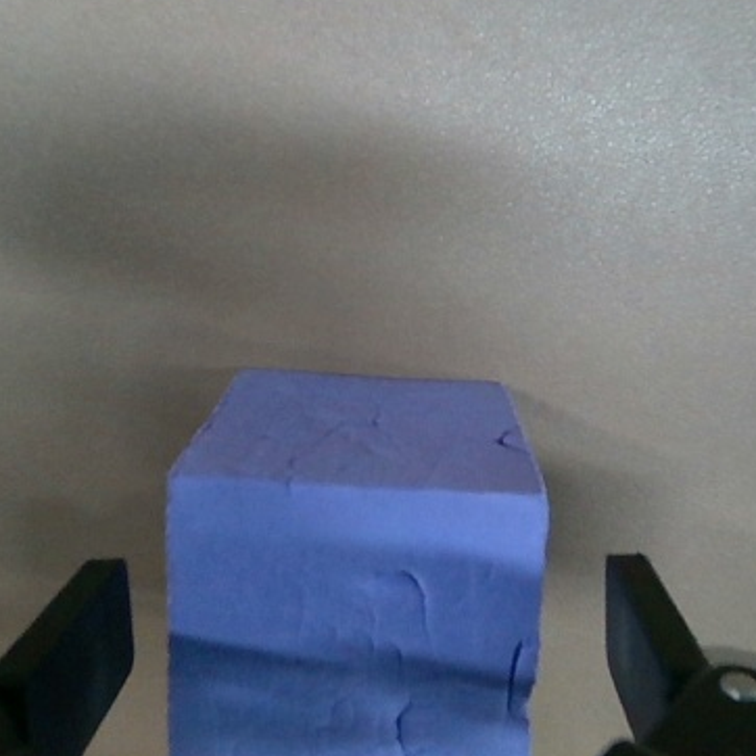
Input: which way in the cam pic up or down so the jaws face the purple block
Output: up
